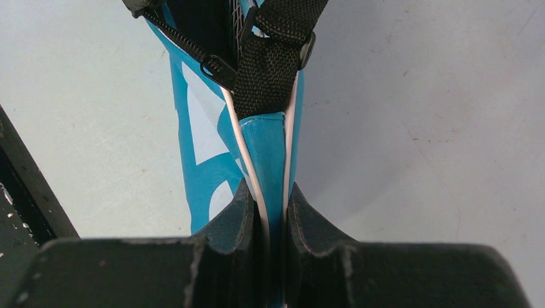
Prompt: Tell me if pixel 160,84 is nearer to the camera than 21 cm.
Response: no

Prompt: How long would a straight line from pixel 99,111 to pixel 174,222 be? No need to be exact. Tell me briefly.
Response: Approximately 15 cm.

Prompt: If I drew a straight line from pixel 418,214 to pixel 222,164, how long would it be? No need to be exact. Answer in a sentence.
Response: That's roughly 29 cm.

